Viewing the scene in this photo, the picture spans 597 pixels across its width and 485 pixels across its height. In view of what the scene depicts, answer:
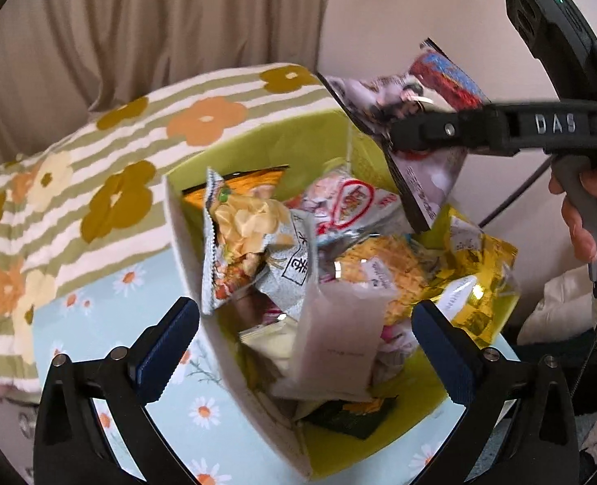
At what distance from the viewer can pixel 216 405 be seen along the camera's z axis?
0.234m

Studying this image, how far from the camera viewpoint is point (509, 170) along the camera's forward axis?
0.492 metres

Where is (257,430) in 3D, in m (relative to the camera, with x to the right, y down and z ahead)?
(-0.028, 0.124, 0.129)

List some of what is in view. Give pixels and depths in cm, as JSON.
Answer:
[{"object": "pale pink packet", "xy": [335, 338], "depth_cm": 18.2}, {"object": "daisy-print desk", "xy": [102, 318], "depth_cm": 26.7}, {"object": "gold packet", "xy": [470, 273], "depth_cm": 15.3}, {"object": "crisp packet", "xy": [241, 240], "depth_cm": 18.1}, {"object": "green box", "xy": [266, 142], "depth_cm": 28.3}, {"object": "striped floral bed", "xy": [102, 163], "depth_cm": 65.5}]

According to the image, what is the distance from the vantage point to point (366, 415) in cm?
16.7

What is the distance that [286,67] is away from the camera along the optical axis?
0.958 m

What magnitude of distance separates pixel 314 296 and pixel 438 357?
0.119m

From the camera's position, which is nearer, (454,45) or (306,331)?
(306,331)

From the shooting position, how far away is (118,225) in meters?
0.541

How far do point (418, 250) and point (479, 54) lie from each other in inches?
26.41

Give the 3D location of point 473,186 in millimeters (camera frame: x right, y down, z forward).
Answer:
(549, -170, 640)

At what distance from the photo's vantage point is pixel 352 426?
16.1cm

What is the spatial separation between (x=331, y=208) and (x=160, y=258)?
24.9 centimetres

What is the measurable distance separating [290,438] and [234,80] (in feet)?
3.717

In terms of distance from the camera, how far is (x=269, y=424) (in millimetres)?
146

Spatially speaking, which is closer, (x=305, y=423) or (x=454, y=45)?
(x=305, y=423)

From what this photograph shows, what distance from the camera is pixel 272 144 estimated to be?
0.951 ft

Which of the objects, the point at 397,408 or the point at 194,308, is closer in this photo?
the point at 194,308
